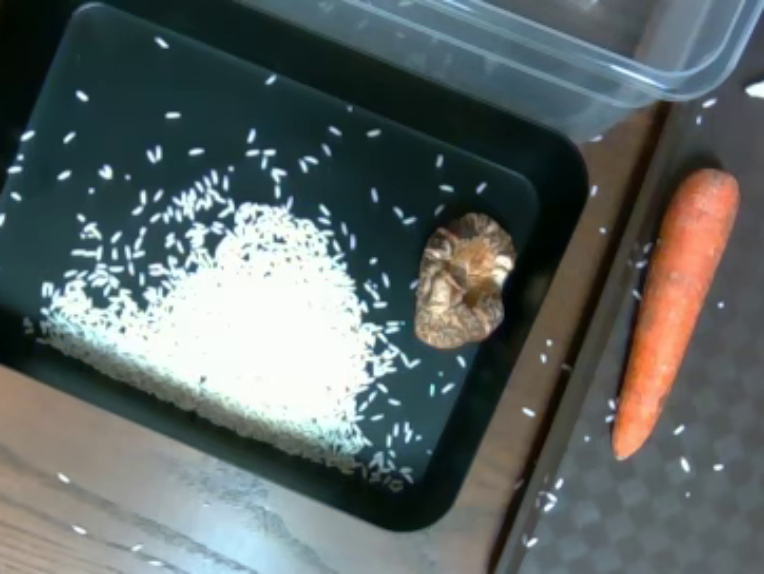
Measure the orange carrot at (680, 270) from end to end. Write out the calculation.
Physical span: about 13.2 cm
Edge pixels: (614, 448), (717, 171)
Span in the image = sqrt((717 - 614)^2 + (448 - 171)^2) = 296 px
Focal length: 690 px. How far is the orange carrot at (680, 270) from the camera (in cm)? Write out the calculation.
Distance from the camera = focal length * physical span / span in the image = 690 * 13.2 / 296 = 30.8 cm
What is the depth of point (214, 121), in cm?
33.6
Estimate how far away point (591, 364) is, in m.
0.329
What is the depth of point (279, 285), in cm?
33.6
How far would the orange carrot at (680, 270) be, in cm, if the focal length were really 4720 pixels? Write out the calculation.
Distance from the camera = focal length * physical span / span in the image = 4720 * 13.2 / 296 = 210.5 cm
